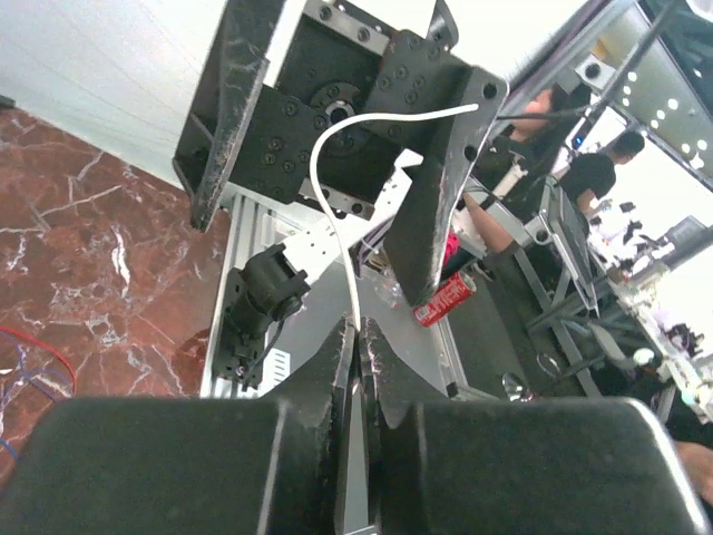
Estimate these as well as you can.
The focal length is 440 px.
(1) I want to know how far the spot at pixel column 453, row 348 is from the camera. Use centimetres.
Solution: ~100.7 cm
(2) how far away is the spot at pixel column 32, row 38 from the camera in this shot
Use centimetres.
Solution: ~63.2 cm
(3) If I'm looking through this camera, how far away is the spot at pixel column 630, row 276, in centimetres?
Solution: ~314.2 cm
